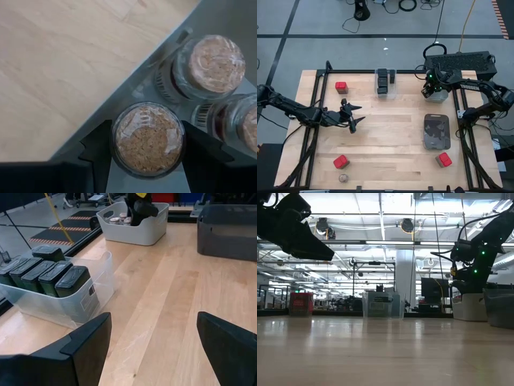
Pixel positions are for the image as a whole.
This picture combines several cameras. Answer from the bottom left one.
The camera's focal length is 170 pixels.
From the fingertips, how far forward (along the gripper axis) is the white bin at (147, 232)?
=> Still 15.6in.
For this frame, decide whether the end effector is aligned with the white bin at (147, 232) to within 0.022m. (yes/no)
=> no
